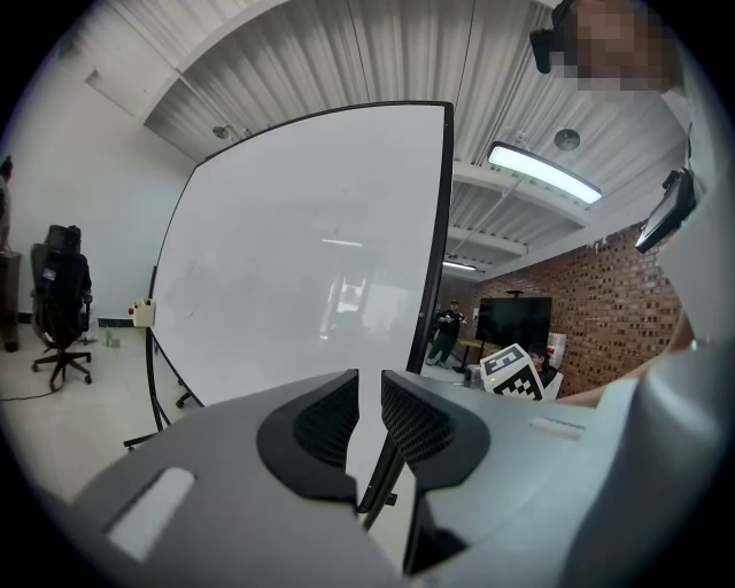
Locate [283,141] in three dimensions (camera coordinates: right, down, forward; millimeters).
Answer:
(-156, -268, 238)

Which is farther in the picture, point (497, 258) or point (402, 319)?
point (497, 258)

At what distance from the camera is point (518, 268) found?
9.102 feet

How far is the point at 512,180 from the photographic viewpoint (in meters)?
1.356

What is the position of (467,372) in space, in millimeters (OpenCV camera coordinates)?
(141, 119, 213)

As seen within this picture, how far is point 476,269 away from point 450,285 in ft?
2.348

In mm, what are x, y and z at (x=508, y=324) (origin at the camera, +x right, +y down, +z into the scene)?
(1912, 487, 1985)

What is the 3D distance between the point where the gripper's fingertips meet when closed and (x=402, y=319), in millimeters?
104

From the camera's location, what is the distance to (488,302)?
96.64 inches

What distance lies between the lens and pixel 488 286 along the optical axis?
352.4 cm

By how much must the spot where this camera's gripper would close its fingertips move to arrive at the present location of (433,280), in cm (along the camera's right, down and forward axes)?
(7.0, -6.4, 9.2)

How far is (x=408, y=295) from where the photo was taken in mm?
207

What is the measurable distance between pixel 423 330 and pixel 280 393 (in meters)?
0.169

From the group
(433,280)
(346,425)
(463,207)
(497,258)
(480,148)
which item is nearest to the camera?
(346,425)

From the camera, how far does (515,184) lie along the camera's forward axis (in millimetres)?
1250

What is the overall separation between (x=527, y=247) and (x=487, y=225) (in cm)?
107.6

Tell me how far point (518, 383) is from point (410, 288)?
173 millimetres

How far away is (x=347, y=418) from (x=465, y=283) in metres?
4.306

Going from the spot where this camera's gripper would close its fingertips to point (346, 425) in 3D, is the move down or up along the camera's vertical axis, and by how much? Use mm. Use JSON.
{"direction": "down", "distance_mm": 23}

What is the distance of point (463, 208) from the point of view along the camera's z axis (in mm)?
2303

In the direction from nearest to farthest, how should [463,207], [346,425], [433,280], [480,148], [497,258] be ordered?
[346,425], [433,280], [480,148], [463,207], [497,258]

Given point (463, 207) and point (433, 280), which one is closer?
point (433, 280)

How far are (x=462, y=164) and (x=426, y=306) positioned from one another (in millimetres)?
2080

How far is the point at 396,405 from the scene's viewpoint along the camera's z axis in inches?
3.42

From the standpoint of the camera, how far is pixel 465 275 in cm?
373.3
